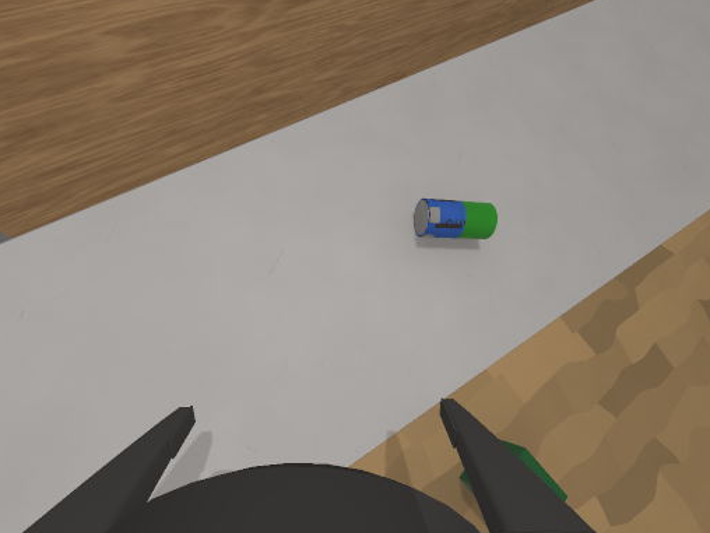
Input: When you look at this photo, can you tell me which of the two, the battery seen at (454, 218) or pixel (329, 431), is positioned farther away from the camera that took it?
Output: battery seen at (454, 218)
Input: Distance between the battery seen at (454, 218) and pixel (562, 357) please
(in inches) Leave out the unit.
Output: 4.9
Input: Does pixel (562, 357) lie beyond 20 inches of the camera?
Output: No
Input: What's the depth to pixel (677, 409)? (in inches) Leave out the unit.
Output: 8.8
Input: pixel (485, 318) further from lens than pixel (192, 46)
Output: No
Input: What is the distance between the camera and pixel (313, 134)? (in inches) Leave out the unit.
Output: 9.0
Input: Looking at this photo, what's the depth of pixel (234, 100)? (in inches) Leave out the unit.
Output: 19.5
